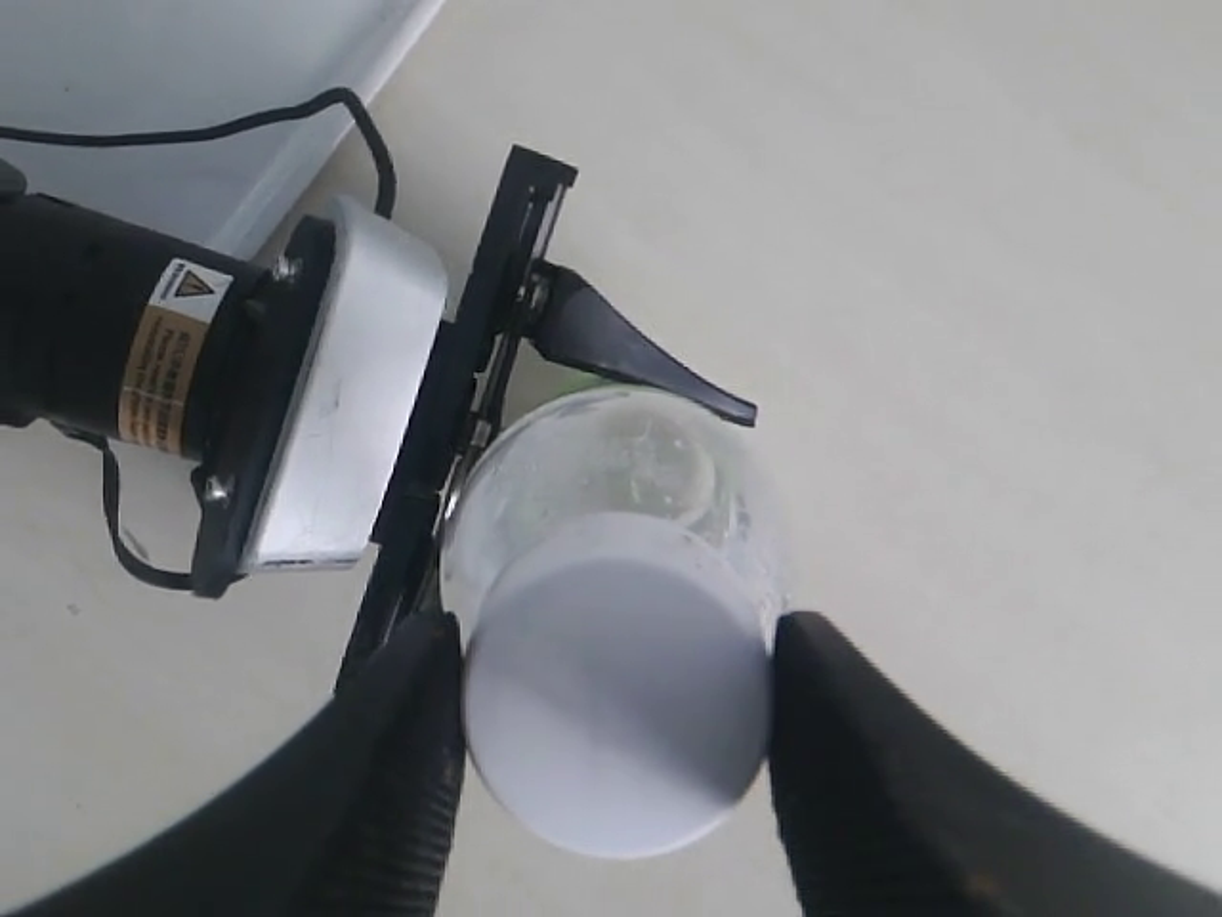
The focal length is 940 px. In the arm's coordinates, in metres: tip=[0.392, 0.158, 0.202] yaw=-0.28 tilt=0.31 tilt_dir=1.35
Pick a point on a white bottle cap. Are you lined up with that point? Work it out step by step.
White bottle cap: pixel (631, 619)
Spot straight below the gripper: (614, 480)
Error right in the image ≈ 0.001 m
Error up in the image ≈ 0.013 m (measured in the arm's xy plane; from this camera angle, the point appears below the landing spot)
Image right, in the arm's axes = (cos(yaw), sin(yaw)) = (cos(-0.28), sin(-0.28)) = (0.961, -0.276)
Image up, in the arm's axes = (-sin(yaw), cos(yaw)) = (0.276, 0.961)
Move = error right × image right + error up × image up = 0.001 × (0.961, -0.276) + 0.013 × (0.276, 0.961) = (0.005, 0.012) m
Goal = tip + move = (0.392, 0.158) + (0.005, 0.012) = (0.397, 0.170) m
Length of the move = √(0.005² + 0.012²) = 0.013 m
Lined up (within 0.02 m)? 0.013 < 0.02, so yes
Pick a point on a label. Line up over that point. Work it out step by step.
Label: pixel (188, 295)
Spot straight below the gripper: (614, 480)
Error right in the image ≈ -0.107 m
Error up in the image ≈ 0.058 m
Image right, in the arm's axes = (cos(yaw), sin(yaw)) = (cos(-0.28), sin(-0.28)) = (0.961, -0.276)
Image up, in the arm's axes = (-sin(yaw), cos(yaw)) = (0.276, 0.961)
Move = error right × image right + error up × image up = -0.107 × (0.961, -0.276) + 0.058 × (0.276, 0.961) = (-0.087, 0.085) m
Goal = tip + move = (0.392, 0.158) + (-0.087, 0.085) = (0.305, 0.243) m
Length of the move = √((-0.087)² + 0.085²) = 0.122 m
Lined up before moving (within 0.02 m)? 0.122 ≥ 0.02, so no
